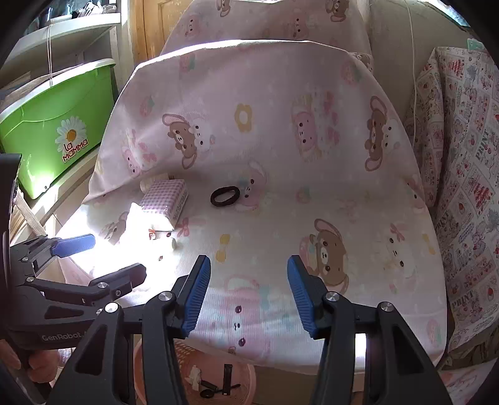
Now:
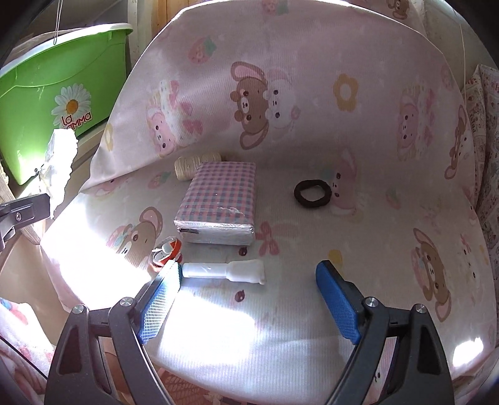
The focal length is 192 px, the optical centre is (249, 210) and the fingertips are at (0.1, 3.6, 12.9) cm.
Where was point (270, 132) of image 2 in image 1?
[198, 155]
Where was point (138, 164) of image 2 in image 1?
[119, 184]
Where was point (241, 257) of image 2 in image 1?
[167, 237]
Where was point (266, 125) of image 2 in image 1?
[196, 150]
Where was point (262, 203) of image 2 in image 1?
[189, 205]
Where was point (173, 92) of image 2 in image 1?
[133, 136]
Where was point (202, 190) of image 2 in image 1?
[147, 199]
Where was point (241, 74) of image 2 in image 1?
[169, 121]
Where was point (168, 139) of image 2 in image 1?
[135, 166]
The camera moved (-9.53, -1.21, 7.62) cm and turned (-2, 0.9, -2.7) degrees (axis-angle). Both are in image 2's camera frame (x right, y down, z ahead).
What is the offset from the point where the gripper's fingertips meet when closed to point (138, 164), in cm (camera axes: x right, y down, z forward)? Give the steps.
Match in image 1: (119, 184)
Lens distortion: too large to triangulate
Estimated depth ≈ 18.8 cm
Right of the camera ≈ -12.6 cm
Down from the camera ≈ -5.2 cm
From the fingertips = (right, down, depth) − fingertips = (-12.6, -5.2, 18.8) − (0.1, 3.6, 12.9) = (-12.7, -8.8, 5.9) cm
Between the fingers? no
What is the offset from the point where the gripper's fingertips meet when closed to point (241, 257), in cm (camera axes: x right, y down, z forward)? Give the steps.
Match in image 1: (167, 237)
Lens distortion: too large to triangulate
Estimated depth ≈ 13.2 cm
Right of the camera = (x − centre x) × depth ÷ focal length = (241 − 249) × 13.2 ÷ 192 = -0.5 cm
Down from the camera = (y − centre y) × depth ÷ focal length = (257 − 210) × 13.2 ÷ 192 = 3.2 cm
From the fingertips = (right, down, depth) − fingertips = (-0.5, 3.2, 13.2) − (0.1, 3.6, 12.9) = (-0.6, -0.4, 0.3) cm
Between the fingers? yes
